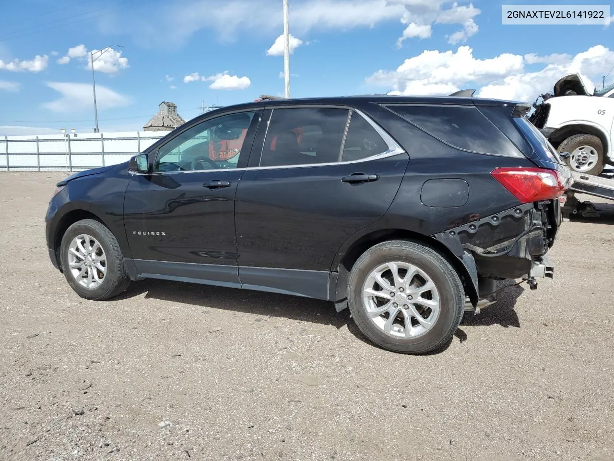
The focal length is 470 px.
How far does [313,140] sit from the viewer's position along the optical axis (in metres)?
3.71

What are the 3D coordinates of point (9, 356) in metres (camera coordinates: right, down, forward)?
(-2.15, 0.91, 3.42)

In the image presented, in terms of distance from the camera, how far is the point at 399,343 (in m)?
3.39

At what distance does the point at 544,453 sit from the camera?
2355mm

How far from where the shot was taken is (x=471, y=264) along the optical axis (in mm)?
3191

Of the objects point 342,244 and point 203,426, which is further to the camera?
point 342,244

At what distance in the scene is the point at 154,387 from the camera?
301 centimetres

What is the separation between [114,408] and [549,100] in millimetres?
9469

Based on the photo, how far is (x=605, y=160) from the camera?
9.04 metres

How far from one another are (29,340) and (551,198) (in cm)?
399

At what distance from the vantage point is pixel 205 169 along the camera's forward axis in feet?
13.4

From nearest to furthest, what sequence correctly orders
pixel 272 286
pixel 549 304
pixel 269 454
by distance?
pixel 269 454, pixel 272 286, pixel 549 304

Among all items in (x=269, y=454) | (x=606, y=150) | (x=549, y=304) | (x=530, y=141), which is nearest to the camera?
(x=269, y=454)

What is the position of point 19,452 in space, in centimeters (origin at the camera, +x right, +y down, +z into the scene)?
(-144, 111, 237)

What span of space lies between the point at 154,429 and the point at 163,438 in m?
0.11

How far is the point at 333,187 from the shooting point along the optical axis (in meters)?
3.47

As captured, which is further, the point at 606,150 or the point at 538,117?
the point at 606,150

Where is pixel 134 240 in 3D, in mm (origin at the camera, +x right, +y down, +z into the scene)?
(-1593, 91, 4359)

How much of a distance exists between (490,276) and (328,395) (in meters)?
1.39

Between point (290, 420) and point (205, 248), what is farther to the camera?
point (205, 248)

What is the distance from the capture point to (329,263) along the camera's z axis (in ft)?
11.8

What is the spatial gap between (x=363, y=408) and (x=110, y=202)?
9.91 feet

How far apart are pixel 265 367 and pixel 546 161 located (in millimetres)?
2355
